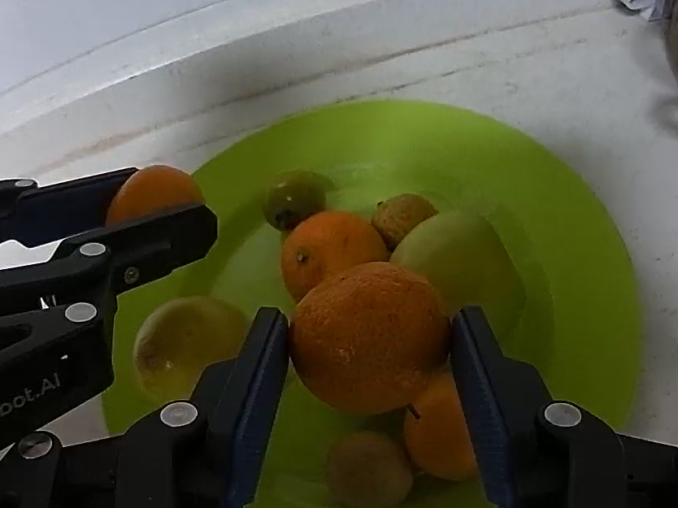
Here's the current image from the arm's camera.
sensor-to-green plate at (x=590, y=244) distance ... 18.3 cm
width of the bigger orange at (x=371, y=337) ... 3.8 cm
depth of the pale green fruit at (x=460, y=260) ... 15.4 cm
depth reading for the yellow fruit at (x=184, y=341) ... 14.7 cm
